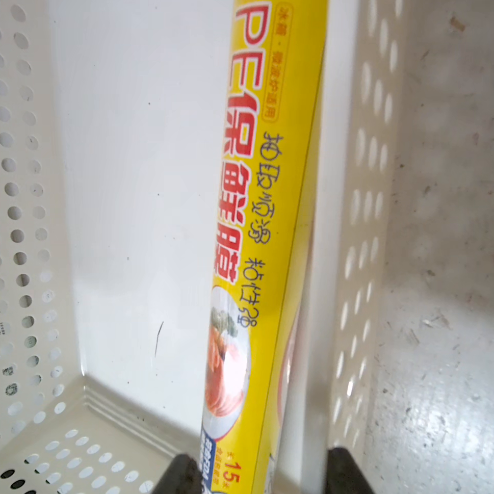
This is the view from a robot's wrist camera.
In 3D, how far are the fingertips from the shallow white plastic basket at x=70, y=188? Looks like 22.5cm.
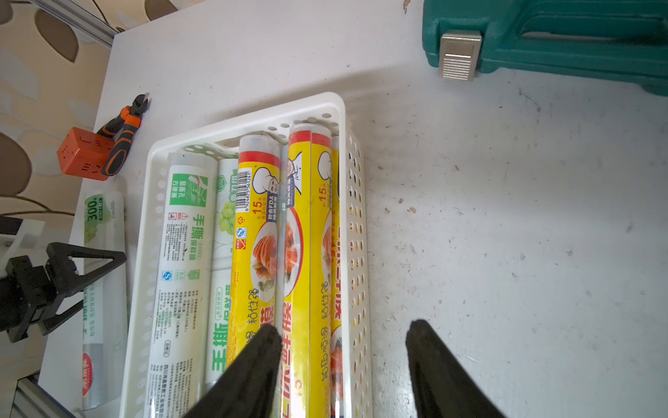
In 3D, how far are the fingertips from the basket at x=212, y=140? Looks like 23.6cm.
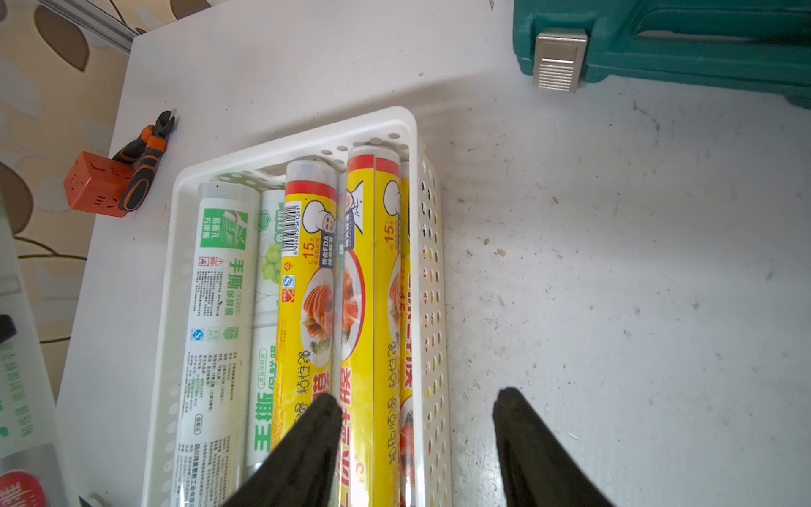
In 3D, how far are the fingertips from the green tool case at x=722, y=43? Looks like 24.4cm.
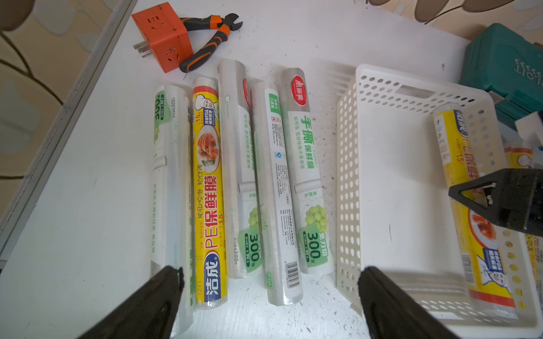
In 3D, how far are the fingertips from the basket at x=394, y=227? Looks like 32.1cm.
